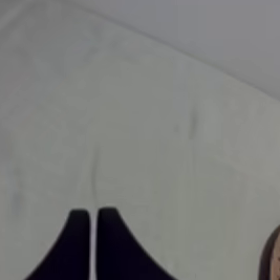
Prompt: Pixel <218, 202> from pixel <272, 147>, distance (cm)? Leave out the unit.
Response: 17.6

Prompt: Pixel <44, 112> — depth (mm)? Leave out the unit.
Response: 442

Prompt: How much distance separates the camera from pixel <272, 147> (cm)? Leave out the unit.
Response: 56.2

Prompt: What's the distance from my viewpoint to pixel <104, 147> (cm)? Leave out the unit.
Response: 43.2

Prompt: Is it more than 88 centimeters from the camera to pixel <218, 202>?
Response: No.

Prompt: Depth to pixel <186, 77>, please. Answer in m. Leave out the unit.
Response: 0.620

